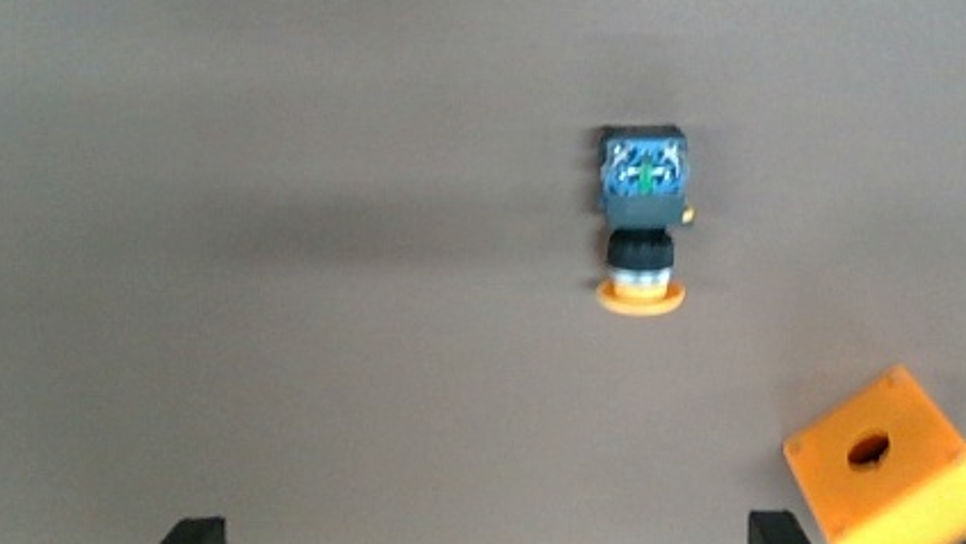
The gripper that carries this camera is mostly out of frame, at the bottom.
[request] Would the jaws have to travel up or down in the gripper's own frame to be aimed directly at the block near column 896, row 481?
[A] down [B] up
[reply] [A]
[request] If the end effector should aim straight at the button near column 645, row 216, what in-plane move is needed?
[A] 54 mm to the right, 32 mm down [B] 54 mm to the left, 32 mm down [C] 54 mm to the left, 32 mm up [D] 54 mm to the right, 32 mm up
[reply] [D]
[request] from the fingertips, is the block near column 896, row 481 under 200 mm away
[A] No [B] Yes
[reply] [A]
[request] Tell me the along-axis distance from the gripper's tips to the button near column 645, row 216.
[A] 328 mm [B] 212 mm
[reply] [B]
